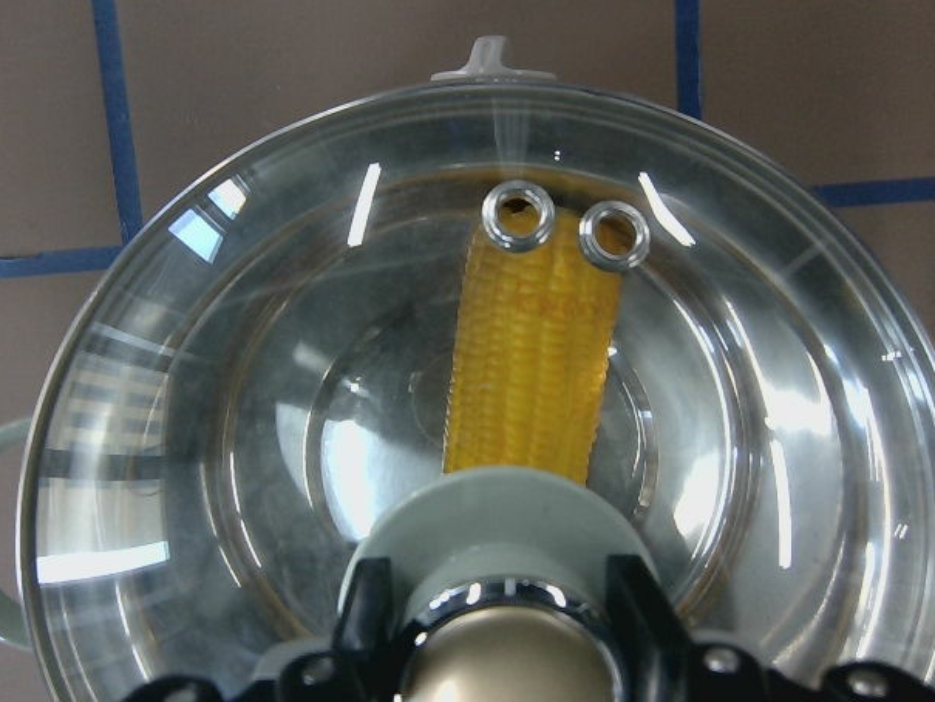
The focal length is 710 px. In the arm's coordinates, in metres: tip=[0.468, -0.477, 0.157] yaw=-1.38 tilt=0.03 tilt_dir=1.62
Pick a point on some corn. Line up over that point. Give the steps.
Corn: at (538, 311)
Going straight down, the gripper lands at: (498, 594)
Gap right in the picture: about 0.015 m
Gap up in the picture: about 0.059 m
Picture right, in the arm's axes = (cos(yaw), sin(yaw)) = (cos(-1.38), sin(-1.38)) = (0.190, -0.982)
Picture up, in the arm's axes = (-sin(yaw), cos(yaw)) = (0.982, 0.190)
Move = gap right * picture right + gap up * picture up = 0.015 * (0.190, -0.982) + 0.059 * (0.982, 0.190) = (0.061, -0.004) m
Goal = tip + move = (0.468, -0.477) + (0.061, -0.004) = (0.529, -0.481) m
Length of the move = sqrt(0.061^2 + (-0.004)^2) = 0.061 m
Already lined up (within 0.02 m)? 0.061 >= 0.02, so no
